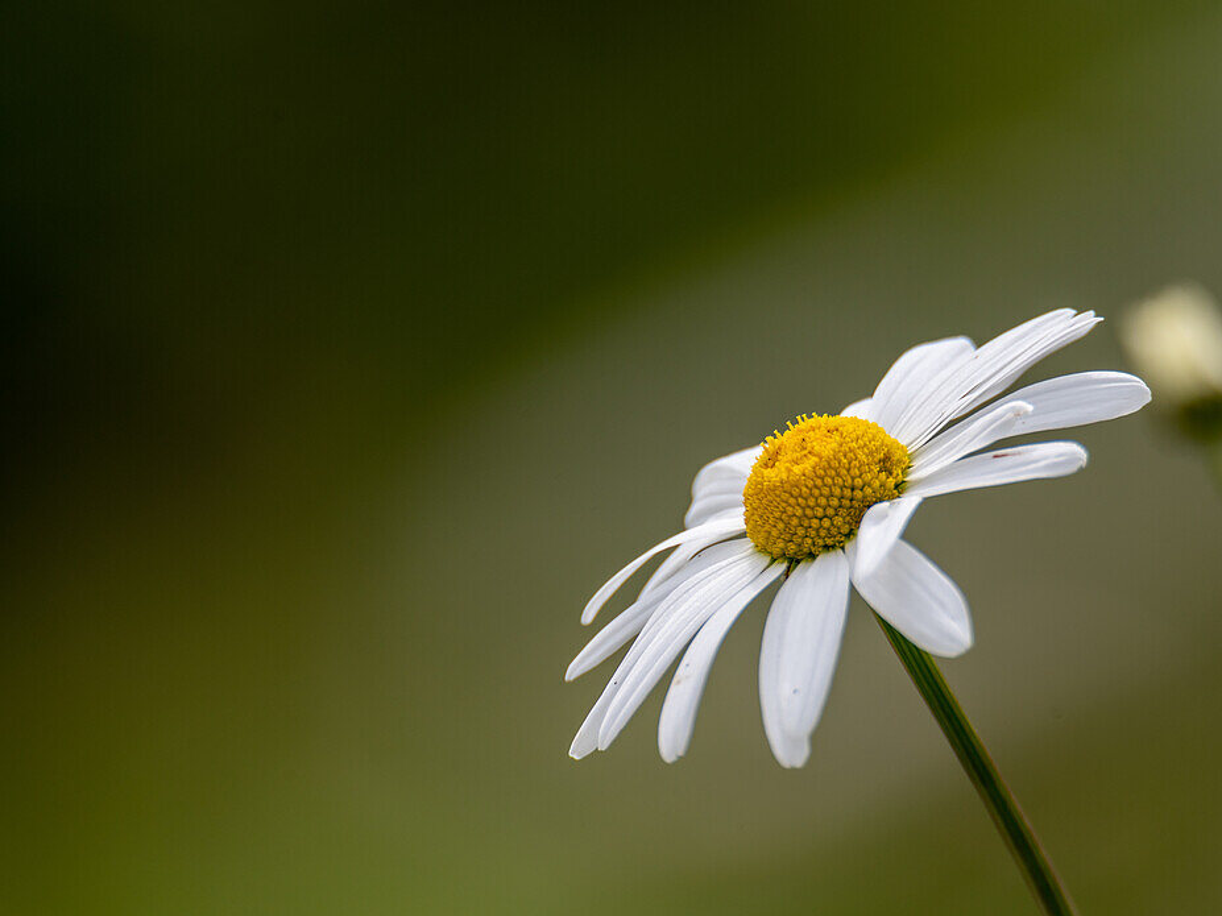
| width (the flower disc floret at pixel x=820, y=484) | 0.012 m |
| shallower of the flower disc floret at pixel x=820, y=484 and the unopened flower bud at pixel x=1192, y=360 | The flower disc floret |
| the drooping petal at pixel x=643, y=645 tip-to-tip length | 0.020 m |
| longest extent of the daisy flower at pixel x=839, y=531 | 0.047 m |
